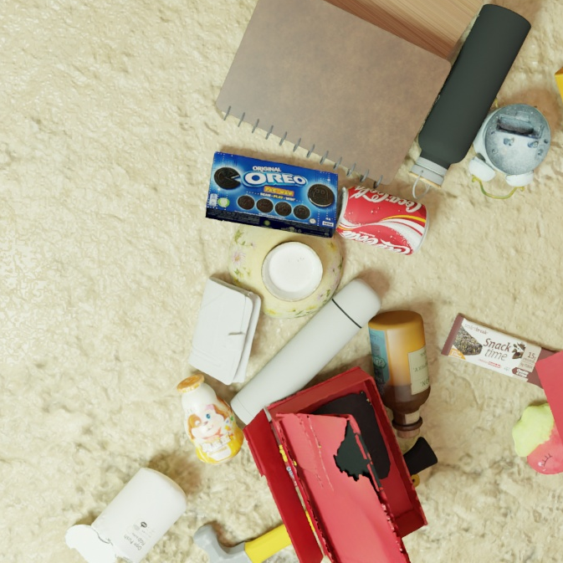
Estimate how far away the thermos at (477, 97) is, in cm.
89.7
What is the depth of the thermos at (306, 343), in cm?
94.2
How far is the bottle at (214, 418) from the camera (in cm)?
94.0
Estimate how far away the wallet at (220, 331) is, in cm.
91.7
